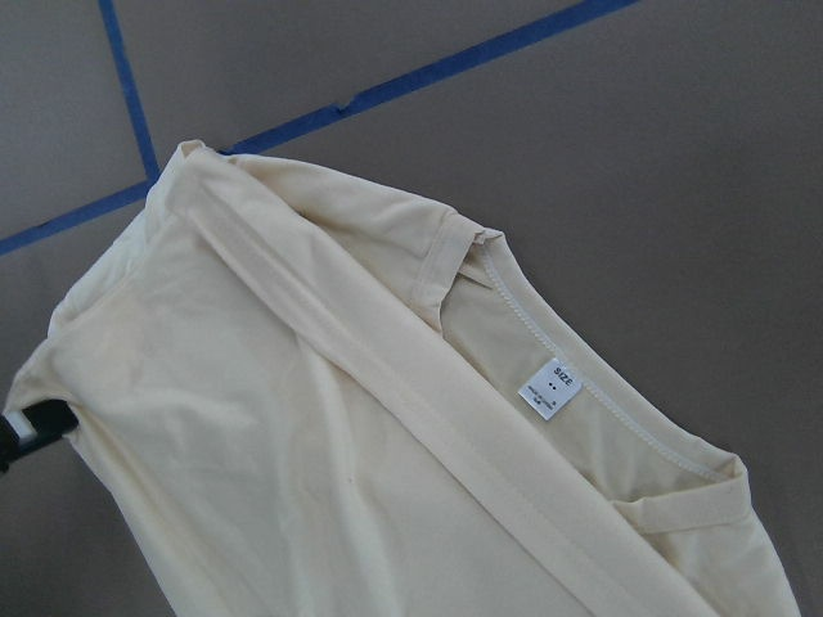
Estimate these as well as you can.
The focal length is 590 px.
### How broad is the label at (553, 386)?
0.024 m

